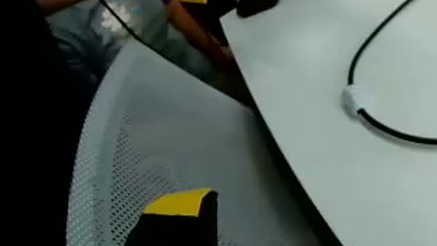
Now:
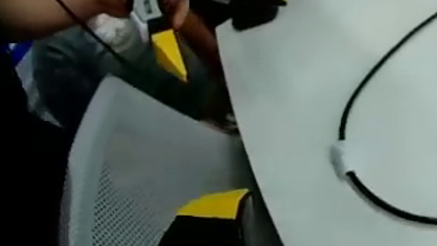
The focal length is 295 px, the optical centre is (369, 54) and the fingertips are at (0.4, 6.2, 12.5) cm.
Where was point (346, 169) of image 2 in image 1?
[356, 108]
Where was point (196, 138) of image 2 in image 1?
[212, 105]
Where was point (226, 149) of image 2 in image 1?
[239, 114]
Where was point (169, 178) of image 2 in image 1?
[187, 140]
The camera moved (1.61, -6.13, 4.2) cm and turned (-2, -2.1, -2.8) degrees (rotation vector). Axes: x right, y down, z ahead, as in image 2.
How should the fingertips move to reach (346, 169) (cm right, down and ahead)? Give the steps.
Same point in image 1: (356, 108)
Lens distortion: too large to triangulate
Estimated depth ≈ 25.0 cm
Right of the camera ≈ -2.1 cm
Down from the camera ≈ 10.4 cm
Offset = (right, down, depth) - fingertips = (-2.1, 10.4, 25.0) - (0.4, 6.2, 12.5) = (-2.5, 4.2, 12.5) cm
Between the fingers? no
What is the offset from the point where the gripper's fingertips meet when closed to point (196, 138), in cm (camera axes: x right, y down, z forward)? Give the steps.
Same point in image 1: (212, 105)
Lens distortion: too large to triangulate
Estimated depth ≈ 28.4 cm
Right of the camera ≈ -19.6 cm
Down from the camera ≈ 9.5 cm
Offset = (right, down, depth) - fingertips = (-19.6, 9.5, 28.4) - (0.4, 6.2, 12.5) = (-20.0, 3.3, 15.9) cm
Between the fingers? no
